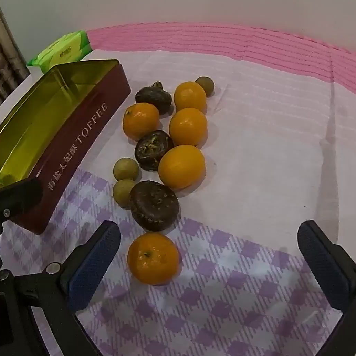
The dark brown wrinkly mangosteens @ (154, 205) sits 15.3 centimeters from the camera.
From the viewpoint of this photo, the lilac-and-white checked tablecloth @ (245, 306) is 12.9 centimeters away.
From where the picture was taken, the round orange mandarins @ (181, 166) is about 16.8 centimeters away.
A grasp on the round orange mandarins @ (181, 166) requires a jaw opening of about 4.0 centimeters.
